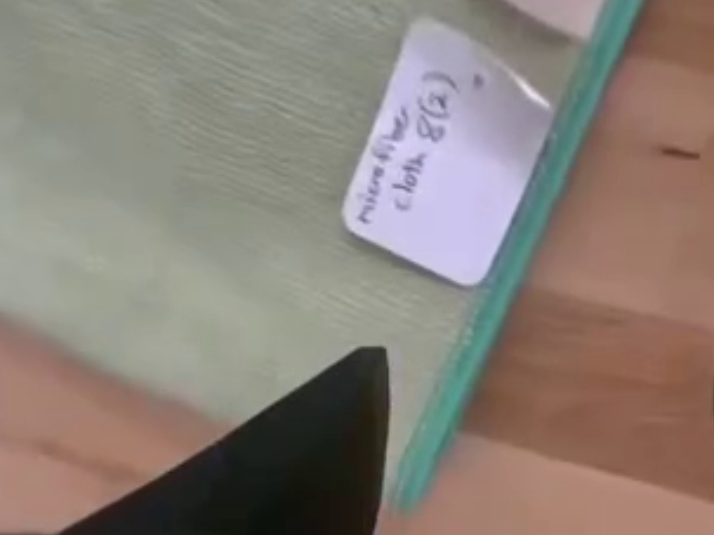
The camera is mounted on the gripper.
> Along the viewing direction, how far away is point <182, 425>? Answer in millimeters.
The camera is 228 mm from point <182, 425>.
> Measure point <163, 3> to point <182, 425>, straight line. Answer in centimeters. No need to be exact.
Somewhere around 11 cm.
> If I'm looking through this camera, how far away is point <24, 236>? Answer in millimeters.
Roughly 223 mm from the viewpoint.
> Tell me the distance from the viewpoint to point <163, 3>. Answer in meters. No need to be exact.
Roughly 0.19 m from the viewpoint.
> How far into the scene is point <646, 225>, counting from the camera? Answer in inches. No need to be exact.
Estimated at 6 in.
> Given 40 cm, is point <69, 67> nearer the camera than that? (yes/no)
Yes.
